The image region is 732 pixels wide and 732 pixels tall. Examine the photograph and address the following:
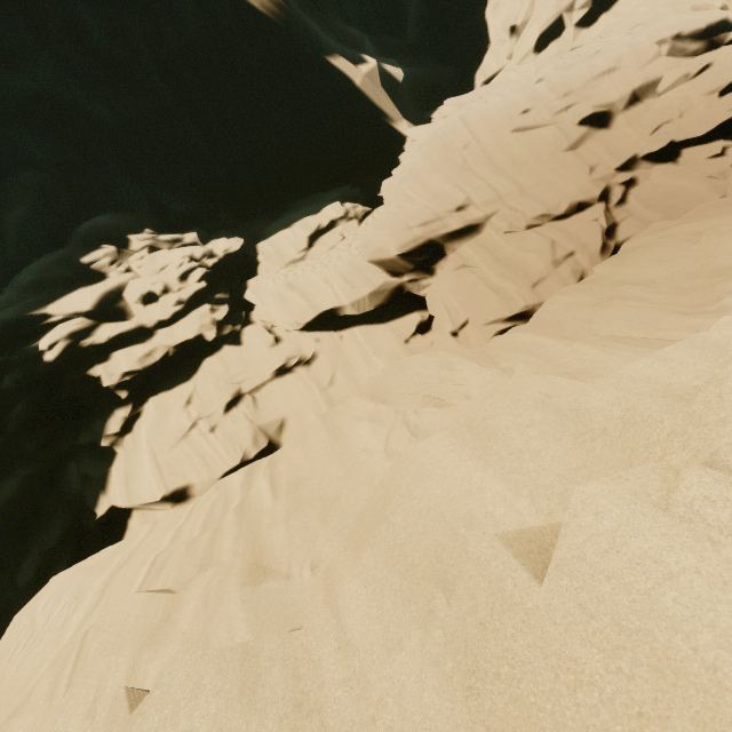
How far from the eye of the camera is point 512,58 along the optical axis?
60.5 ft

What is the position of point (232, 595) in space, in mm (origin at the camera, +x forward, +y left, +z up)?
(3301, 1202, -2068)

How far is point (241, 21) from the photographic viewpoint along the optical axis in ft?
47.8

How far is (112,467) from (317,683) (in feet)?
35.8

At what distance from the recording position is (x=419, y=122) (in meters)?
17.8

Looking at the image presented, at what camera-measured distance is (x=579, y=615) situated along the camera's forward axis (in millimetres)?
893

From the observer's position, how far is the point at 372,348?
11.7 m

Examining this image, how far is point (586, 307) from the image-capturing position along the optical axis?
6.46m

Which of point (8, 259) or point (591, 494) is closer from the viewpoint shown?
point (591, 494)

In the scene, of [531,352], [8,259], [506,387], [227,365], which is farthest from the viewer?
[8,259]

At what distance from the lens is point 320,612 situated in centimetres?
185

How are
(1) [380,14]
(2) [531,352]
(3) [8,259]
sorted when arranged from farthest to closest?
(1) [380,14] → (3) [8,259] → (2) [531,352]

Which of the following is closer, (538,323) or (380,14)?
(538,323)

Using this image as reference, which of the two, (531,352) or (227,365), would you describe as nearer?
(531,352)

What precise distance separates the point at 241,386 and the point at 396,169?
420 inches

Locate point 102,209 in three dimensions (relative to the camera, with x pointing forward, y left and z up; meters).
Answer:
(14.30, 10.30, 6.10)

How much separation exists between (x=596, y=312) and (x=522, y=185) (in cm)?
782

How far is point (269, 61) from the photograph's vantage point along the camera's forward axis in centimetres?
1527

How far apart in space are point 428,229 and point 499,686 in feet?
37.3

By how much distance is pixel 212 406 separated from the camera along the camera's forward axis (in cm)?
1070

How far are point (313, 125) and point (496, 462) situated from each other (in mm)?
18502

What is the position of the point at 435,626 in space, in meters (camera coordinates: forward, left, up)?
(1.48, -0.28, -1.05)

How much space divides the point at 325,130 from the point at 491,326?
482 inches
